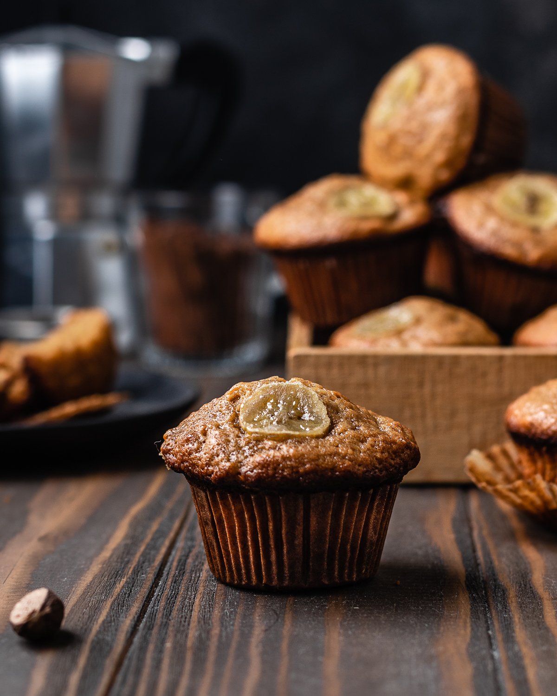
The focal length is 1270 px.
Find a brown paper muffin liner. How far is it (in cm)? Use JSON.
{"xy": [293, 535], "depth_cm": 38.7}
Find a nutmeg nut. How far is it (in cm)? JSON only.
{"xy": [37, 615], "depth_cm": 35.5}
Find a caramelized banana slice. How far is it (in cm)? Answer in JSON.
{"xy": [284, 411], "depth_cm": 39.4}
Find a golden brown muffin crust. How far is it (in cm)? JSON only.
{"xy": [290, 458], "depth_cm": 37.9}
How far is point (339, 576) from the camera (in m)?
0.39
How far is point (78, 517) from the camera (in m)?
0.47
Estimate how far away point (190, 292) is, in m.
0.76
